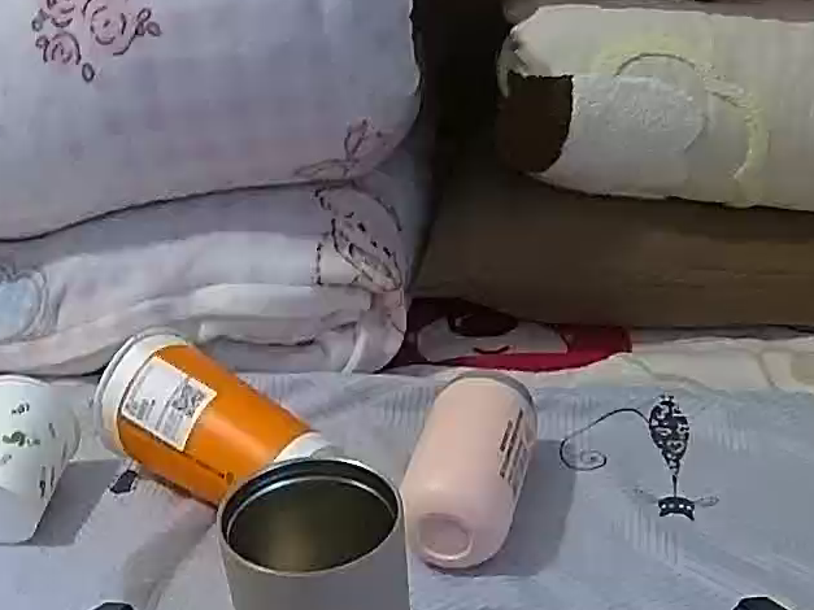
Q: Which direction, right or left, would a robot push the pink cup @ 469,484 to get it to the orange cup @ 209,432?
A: left
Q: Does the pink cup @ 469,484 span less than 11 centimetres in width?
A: yes
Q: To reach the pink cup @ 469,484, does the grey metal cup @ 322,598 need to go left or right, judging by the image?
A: right
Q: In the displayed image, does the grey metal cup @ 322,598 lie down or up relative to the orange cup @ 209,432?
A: down
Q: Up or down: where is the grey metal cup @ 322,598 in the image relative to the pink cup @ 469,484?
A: down
